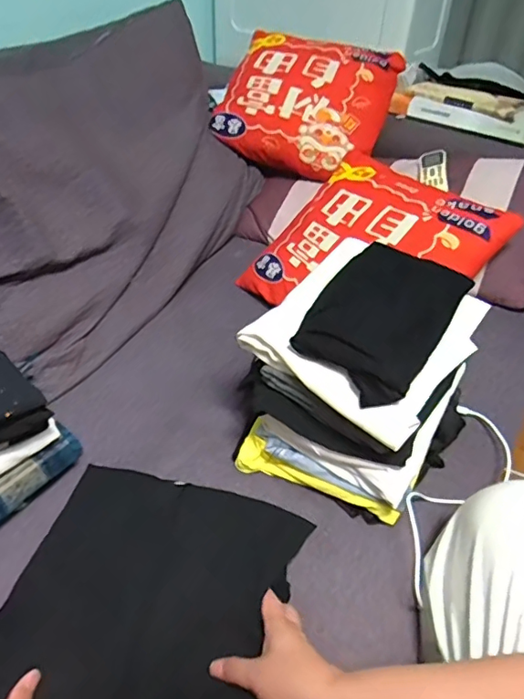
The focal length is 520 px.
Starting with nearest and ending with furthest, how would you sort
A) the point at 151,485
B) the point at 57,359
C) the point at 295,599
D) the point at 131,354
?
the point at 295,599 < the point at 151,485 < the point at 57,359 < the point at 131,354

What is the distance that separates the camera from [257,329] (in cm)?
63.8

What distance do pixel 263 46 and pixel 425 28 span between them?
0.450 metres

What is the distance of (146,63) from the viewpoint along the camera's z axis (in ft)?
3.311

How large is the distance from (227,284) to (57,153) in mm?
367

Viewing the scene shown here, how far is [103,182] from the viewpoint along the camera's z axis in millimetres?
903

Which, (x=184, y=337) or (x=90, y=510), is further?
(x=184, y=337)

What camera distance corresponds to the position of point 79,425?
2.545ft

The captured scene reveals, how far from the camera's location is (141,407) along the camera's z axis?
2.683 ft

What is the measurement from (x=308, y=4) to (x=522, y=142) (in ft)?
2.278

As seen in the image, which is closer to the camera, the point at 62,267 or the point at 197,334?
the point at 62,267

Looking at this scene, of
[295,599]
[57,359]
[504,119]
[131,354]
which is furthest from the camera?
[504,119]

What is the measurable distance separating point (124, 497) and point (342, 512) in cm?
27.1

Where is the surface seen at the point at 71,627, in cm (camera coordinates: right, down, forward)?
(-19.2, 28.0, 52.8)

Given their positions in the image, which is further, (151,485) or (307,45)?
(307,45)

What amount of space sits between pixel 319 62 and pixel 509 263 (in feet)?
1.857

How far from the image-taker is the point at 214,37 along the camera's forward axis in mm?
1505

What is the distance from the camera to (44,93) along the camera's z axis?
0.866 metres

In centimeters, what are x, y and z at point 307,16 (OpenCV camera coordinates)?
(11.8, -87.1, 137.2)

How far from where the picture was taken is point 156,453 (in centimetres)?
74.9

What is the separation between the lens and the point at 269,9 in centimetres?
140.7

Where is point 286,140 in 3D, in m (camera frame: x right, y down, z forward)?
(0.049, -0.421, 1.058)

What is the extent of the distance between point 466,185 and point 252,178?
17.44 inches
